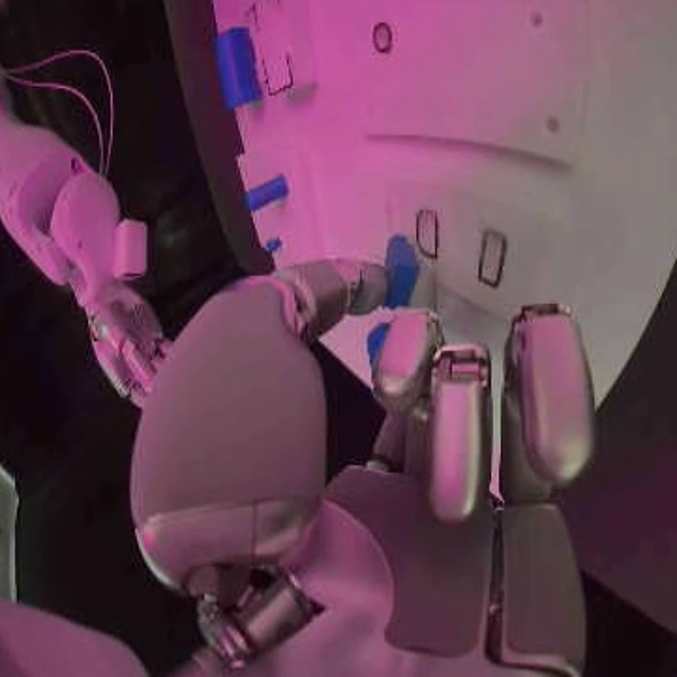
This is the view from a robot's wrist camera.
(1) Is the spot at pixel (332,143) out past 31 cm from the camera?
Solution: No
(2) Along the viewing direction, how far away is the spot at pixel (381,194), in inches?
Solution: Depth: 5.4 in.
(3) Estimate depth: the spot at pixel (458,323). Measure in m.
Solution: It's roughly 0.140 m from the lens.
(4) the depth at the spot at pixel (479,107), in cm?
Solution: 7.0 cm or so.
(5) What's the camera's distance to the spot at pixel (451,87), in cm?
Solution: About 7.4 cm.
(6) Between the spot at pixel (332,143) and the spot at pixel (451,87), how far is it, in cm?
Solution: They're about 9.0 cm apart.
